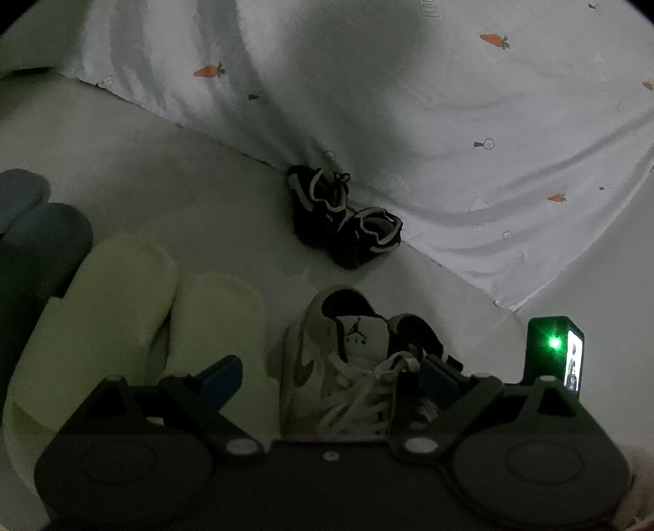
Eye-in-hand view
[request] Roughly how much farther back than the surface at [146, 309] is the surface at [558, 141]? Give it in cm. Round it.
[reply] 32
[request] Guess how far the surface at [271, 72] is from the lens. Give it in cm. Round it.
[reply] 48
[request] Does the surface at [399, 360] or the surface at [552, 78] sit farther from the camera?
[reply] surface at [552, 78]
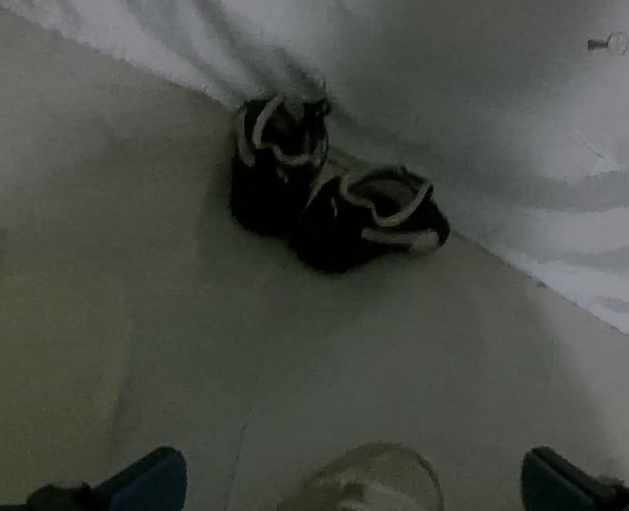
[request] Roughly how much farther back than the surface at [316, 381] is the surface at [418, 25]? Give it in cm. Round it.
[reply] 21
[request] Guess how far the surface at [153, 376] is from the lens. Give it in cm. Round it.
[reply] 34
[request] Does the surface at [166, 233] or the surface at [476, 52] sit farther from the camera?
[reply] surface at [476, 52]
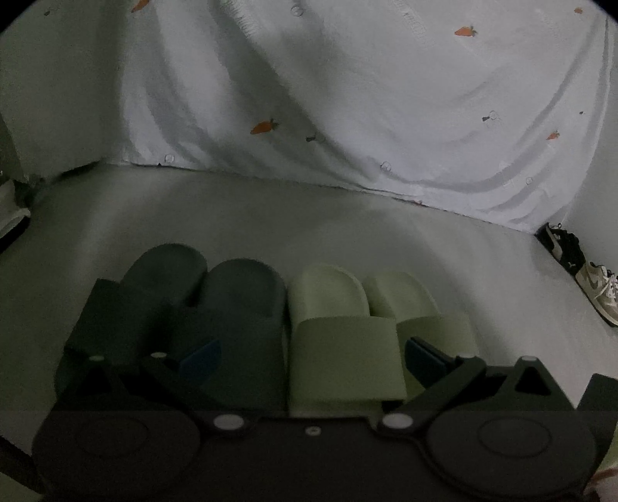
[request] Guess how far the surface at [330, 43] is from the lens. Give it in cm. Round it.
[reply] 48
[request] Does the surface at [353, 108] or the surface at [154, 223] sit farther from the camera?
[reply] surface at [353, 108]
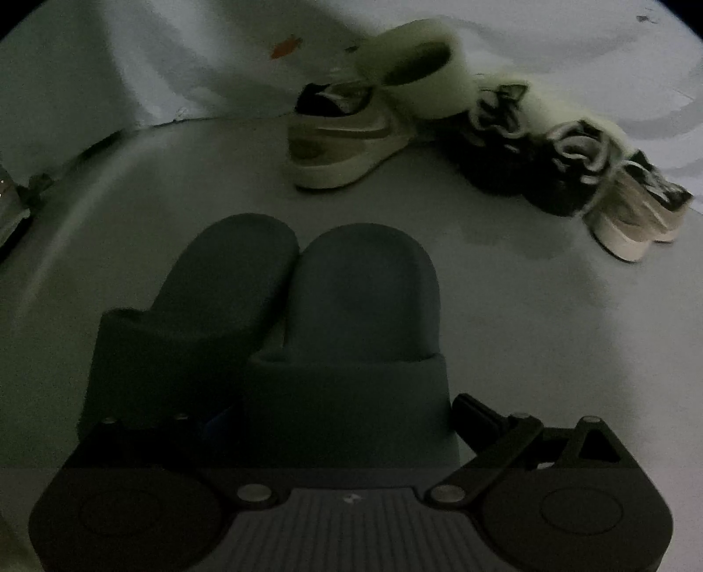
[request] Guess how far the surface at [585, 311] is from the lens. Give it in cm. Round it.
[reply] 23
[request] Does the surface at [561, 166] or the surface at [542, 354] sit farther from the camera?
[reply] surface at [561, 166]
